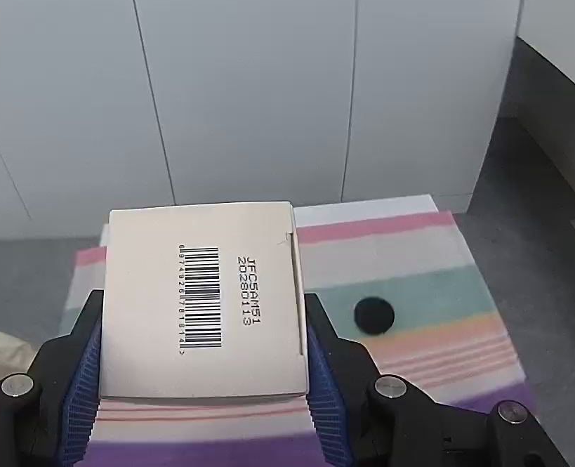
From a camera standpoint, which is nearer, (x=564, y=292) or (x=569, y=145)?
(x=564, y=292)

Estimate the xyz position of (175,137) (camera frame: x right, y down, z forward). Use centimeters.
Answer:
(-26.8, -23.1, 100.3)

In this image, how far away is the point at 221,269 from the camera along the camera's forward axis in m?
0.101

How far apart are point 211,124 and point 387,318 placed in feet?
2.171

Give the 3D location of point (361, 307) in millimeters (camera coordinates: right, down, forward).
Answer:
(96, 94, 540)

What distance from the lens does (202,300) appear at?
0.097m

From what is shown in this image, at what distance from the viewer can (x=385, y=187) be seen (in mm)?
1203

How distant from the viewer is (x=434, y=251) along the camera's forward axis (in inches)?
24.43

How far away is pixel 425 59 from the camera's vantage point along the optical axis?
3.027 feet

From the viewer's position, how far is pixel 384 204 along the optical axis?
687 millimetres

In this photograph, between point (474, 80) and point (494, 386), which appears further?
point (474, 80)

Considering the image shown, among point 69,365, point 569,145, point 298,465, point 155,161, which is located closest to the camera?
point 69,365

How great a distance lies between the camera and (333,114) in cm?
100.8

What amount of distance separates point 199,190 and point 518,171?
3.895 feet

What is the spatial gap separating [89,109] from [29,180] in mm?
318

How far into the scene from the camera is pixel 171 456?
410 mm

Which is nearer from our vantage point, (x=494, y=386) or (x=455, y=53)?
(x=494, y=386)

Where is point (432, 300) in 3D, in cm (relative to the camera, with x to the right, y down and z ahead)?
(20.0, 9.2, 56.1)

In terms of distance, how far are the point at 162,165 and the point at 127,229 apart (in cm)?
100.8

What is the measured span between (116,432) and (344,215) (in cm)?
44.7

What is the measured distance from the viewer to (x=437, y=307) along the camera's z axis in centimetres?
55.5

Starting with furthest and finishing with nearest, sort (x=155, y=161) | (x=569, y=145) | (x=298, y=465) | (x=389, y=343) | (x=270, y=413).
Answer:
(x=569, y=145)
(x=155, y=161)
(x=389, y=343)
(x=270, y=413)
(x=298, y=465)

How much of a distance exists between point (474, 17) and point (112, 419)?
3.415ft
